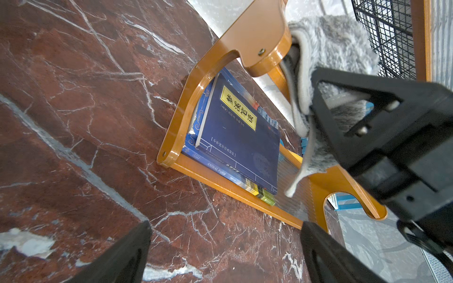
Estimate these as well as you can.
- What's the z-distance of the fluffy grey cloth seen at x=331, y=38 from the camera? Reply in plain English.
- Roughly 13.2 cm from the viewpoint.
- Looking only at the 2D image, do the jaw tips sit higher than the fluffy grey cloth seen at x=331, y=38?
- No.
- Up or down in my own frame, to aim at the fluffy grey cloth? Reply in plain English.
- Direction: up.
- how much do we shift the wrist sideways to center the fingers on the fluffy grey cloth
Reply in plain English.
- 8.8 cm to the right or so.
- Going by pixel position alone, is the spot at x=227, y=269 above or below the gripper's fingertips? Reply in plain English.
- In the picture, the spot at x=227, y=269 is below the gripper's fingertips.
